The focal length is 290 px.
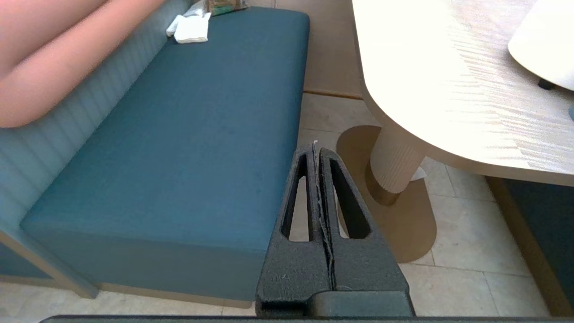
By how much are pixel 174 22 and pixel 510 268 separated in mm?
1574

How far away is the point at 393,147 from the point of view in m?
0.98

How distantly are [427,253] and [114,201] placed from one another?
1024 millimetres

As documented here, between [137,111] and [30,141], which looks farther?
[137,111]

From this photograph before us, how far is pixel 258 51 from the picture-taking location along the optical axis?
3.522 ft

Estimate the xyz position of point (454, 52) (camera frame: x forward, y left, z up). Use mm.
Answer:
(534, -307, 208)

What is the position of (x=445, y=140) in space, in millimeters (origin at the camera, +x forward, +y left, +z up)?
(369, -201, 32)

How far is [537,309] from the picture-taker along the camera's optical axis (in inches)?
38.18

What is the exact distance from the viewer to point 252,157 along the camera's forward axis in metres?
0.72

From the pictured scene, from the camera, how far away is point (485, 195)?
1.27 m

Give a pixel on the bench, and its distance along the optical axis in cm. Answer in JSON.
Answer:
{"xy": [189, 126], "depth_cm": 78.2}

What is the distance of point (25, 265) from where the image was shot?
74.3cm

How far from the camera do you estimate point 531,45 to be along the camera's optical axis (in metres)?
0.47

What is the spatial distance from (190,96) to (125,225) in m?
0.43

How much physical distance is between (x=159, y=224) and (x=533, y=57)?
28.71 inches

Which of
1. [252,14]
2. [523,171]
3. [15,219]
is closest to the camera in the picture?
[523,171]

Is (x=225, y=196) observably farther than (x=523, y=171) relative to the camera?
Yes

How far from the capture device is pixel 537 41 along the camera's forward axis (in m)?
0.46
